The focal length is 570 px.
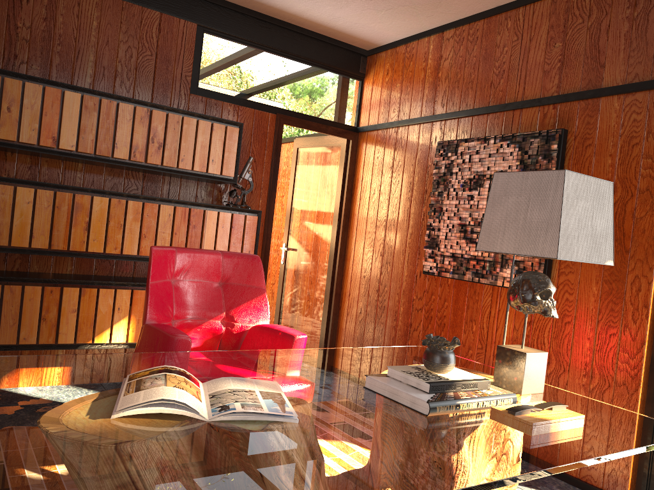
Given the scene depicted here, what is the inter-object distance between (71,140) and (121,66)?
27.0 inches

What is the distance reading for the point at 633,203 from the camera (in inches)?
105

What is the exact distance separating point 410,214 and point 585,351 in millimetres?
1515

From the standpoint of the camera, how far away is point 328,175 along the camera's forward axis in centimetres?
466

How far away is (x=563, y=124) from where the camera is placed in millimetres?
3004

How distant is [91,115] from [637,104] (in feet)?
9.16

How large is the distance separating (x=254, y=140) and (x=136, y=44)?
3.19 ft

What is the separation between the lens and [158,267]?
8.24 ft

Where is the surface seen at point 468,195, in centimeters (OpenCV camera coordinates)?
(85, -30, 342)

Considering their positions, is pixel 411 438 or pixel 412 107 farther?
pixel 412 107

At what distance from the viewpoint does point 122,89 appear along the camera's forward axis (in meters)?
3.48

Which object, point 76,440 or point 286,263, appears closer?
point 76,440

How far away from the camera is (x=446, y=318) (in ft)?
11.7

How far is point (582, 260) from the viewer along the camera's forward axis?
5.81ft

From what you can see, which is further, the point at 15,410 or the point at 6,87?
the point at 6,87

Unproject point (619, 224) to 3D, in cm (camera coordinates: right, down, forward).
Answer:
(140, -10, 271)

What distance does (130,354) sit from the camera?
1828mm

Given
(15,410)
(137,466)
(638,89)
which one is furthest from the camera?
(638,89)

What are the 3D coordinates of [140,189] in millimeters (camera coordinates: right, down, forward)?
(-1180, -354, 3589)

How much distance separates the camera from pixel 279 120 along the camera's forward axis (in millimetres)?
4095

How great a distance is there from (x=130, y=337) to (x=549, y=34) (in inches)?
115

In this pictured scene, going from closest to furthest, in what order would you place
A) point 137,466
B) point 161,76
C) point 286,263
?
point 137,466 < point 161,76 < point 286,263

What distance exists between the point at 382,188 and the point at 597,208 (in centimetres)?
244
